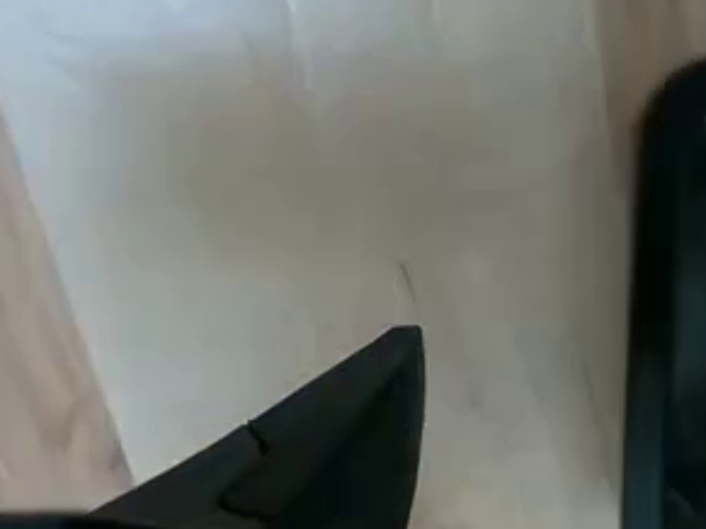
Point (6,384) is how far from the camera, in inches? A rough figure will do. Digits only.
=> 6
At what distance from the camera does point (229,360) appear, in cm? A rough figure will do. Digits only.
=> 14
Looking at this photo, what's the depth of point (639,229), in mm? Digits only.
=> 124
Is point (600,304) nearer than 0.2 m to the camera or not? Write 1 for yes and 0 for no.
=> 1
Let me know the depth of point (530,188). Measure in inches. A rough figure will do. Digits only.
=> 5
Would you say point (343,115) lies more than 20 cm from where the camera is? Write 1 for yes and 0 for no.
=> 0
